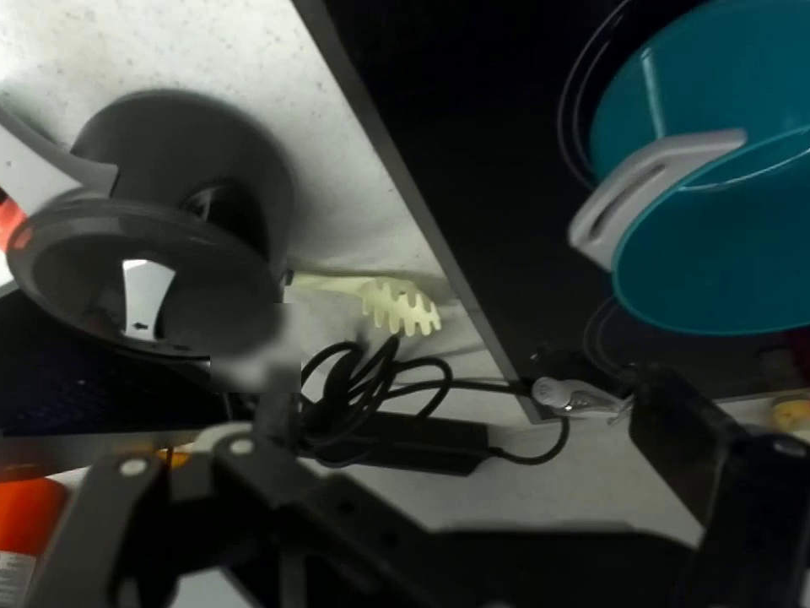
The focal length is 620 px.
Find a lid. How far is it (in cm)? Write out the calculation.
Location: (132, 271)
Opposite edges: (10, 244), (277, 309)
Size in pixels = sqrt((277 - 10)^2 + (309 - 244)^2) = 275 px
Actual size: about 10.7 cm
Distance from the camera = focal length * actual size / size in pixels = 620 * 10.7 / 275 = 24.1 cm
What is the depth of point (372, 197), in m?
0.327
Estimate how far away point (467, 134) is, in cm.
28.4
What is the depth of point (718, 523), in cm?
8.7
